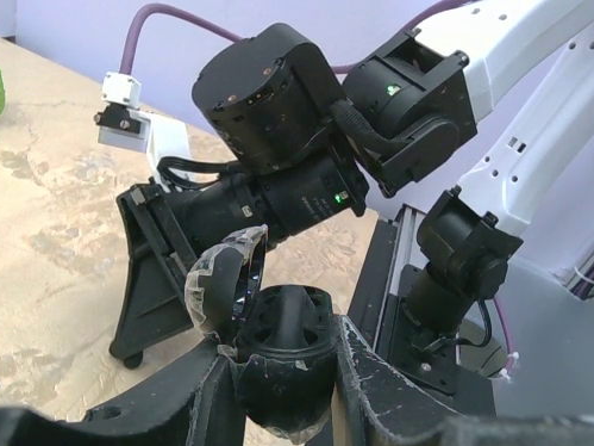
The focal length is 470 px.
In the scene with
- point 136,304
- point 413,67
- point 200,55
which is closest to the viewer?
point 413,67

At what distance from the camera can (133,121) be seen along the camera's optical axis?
0.31 metres

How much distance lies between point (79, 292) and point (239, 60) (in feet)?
0.82

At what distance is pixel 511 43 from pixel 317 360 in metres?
0.27

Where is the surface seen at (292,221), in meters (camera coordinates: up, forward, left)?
(0.001, 0.297, 0.003)

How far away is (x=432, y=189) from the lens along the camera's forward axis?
743mm

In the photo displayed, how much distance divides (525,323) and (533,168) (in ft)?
0.89

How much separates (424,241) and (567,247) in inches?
15.67

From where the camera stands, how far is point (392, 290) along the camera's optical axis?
54.7cm

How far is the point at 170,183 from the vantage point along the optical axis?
1.049 feet

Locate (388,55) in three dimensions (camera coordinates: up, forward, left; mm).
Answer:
(109, 307, -60)

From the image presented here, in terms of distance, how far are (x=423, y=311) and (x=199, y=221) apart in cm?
27.7

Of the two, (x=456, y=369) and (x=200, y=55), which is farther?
(x=200, y=55)

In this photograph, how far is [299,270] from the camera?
1.715 ft

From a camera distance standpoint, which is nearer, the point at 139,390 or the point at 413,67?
the point at 139,390

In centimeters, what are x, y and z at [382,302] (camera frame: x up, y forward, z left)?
(-9.2, 53.0, -9.9)

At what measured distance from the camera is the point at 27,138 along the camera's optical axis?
56.2 centimetres

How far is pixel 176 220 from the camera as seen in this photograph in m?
0.29

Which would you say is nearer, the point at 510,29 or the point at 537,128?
the point at 510,29

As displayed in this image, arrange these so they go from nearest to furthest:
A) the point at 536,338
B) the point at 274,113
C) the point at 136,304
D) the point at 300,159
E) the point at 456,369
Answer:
1. the point at 274,113
2. the point at 300,159
3. the point at 136,304
4. the point at 456,369
5. the point at 536,338

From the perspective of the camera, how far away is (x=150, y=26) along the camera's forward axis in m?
0.76

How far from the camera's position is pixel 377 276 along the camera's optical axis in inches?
22.52

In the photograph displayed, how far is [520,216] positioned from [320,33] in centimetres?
42.4
